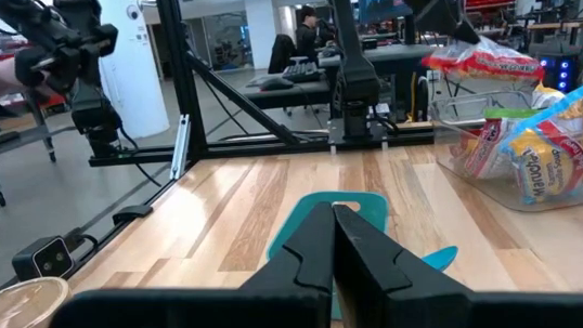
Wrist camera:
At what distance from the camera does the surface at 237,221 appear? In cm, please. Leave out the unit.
52
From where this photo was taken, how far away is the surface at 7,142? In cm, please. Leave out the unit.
329
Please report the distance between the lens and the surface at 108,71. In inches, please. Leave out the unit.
139
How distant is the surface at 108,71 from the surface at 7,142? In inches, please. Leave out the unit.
43
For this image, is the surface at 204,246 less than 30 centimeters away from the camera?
no
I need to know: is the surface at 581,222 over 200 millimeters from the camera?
yes
